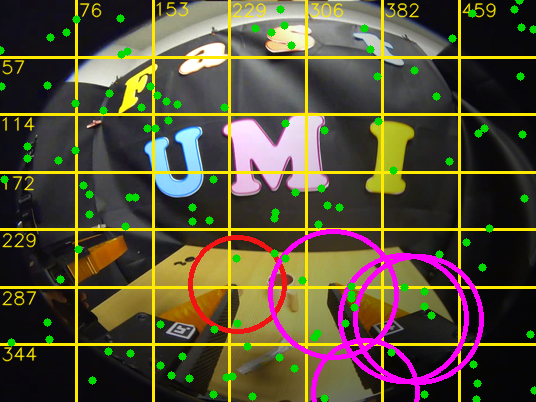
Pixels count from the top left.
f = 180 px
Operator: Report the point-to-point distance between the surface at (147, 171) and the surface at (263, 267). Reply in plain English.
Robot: The distance is about 729 mm.
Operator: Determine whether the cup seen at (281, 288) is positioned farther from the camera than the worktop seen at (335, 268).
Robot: no
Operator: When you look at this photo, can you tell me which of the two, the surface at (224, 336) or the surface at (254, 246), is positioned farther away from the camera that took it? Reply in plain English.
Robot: the surface at (254, 246)
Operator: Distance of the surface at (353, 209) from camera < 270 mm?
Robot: no
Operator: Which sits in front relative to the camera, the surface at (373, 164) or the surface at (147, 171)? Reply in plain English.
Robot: Looks like the surface at (373, 164).
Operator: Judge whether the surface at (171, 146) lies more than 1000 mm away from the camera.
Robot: no
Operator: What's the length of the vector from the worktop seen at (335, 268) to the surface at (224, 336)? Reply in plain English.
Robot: Just about 592 mm.
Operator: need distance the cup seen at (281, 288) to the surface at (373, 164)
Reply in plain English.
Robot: That's roughly 550 mm.
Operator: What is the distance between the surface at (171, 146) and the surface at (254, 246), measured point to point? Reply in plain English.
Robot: Straight line: 617 mm.
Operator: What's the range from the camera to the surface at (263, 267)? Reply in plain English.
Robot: Depth: 669 mm.
